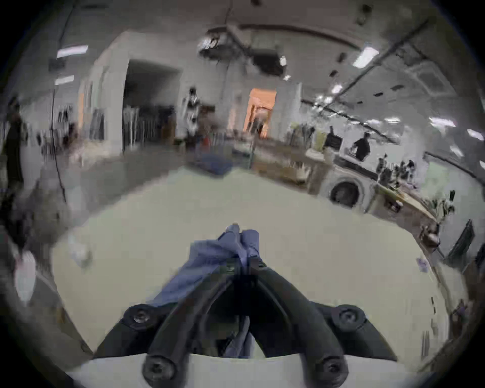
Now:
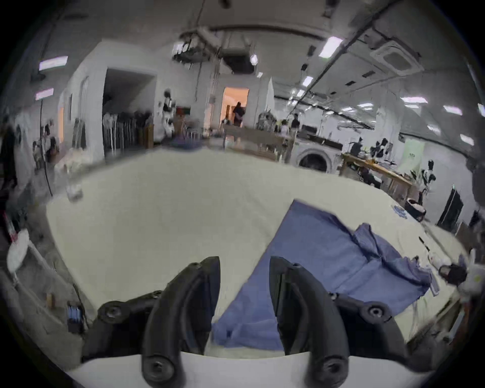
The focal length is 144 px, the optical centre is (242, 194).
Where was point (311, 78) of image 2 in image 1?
[340, 87]
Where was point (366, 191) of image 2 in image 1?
[396, 237]
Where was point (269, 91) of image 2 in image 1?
[297, 95]
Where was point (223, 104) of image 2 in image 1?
[249, 105]
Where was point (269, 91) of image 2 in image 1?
[297, 96]
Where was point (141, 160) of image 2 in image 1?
[159, 188]
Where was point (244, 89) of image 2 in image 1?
[271, 91]
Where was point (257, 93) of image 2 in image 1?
[284, 97]
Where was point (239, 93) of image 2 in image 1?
[265, 94]
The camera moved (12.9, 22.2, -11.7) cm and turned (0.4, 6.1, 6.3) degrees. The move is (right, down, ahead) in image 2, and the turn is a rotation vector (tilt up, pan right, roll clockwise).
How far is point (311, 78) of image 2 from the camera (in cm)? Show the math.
In image 1: (340, 87)
Lens distortion: too large to triangulate
Depth by eye ≈ 477.2 cm
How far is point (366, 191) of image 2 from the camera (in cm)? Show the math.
In image 1: (396, 237)
Lens distortion: too large to triangulate
Depth by eye ≈ 84.0 cm
